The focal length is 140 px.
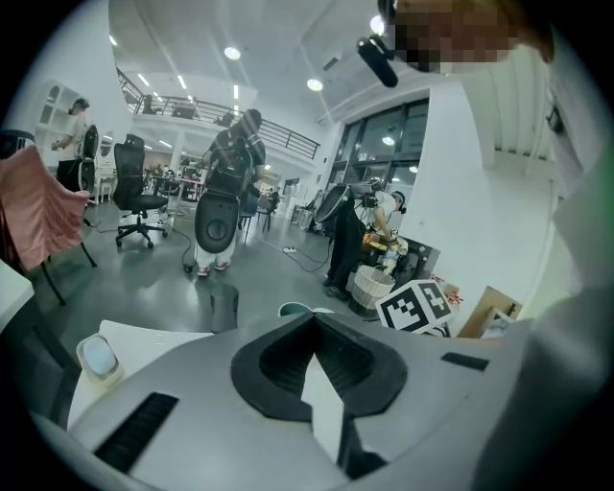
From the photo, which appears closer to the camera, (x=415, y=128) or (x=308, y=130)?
(x=415, y=128)

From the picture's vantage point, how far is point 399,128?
292.1 cm

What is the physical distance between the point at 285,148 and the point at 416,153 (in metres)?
4.525

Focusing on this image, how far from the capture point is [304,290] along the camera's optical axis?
4.769 feet

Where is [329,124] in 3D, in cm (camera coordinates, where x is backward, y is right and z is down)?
(-515.6, 85.6, -514.4)

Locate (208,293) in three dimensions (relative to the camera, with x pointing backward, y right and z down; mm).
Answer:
(-945, -775, 391)

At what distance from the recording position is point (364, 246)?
2.657 m

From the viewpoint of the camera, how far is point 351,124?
14.788 feet

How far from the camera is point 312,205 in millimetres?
5092

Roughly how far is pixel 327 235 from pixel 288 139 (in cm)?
418.0

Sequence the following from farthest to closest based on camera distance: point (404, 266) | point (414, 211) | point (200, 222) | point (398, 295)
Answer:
point (414, 211) → point (404, 266) → point (200, 222) → point (398, 295)

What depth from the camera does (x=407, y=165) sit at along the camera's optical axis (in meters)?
2.752

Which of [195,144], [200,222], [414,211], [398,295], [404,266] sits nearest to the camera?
[398,295]

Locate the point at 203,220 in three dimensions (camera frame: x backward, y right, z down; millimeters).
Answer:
(-894, -757, -166)

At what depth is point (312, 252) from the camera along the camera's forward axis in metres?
2.704

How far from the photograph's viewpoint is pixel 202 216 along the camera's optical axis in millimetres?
885

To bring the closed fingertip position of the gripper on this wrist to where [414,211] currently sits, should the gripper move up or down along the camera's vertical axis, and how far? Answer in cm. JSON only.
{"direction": "up", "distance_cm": 63.3}

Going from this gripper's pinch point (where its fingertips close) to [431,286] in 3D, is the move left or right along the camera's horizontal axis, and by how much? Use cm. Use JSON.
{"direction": "right", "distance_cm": 17.0}

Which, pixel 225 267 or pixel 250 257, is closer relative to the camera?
pixel 225 267

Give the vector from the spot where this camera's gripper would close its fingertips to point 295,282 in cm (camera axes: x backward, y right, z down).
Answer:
(-142.8, -16.7, 37.5)

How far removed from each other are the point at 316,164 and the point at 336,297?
564.5cm

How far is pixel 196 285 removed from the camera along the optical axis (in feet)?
3.170

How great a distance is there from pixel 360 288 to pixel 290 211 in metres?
5.176

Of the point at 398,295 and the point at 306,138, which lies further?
the point at 306,138

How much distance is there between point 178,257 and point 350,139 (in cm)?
588.5

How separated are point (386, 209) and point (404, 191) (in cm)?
221.5

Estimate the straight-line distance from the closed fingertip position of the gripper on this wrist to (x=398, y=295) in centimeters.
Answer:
13.3
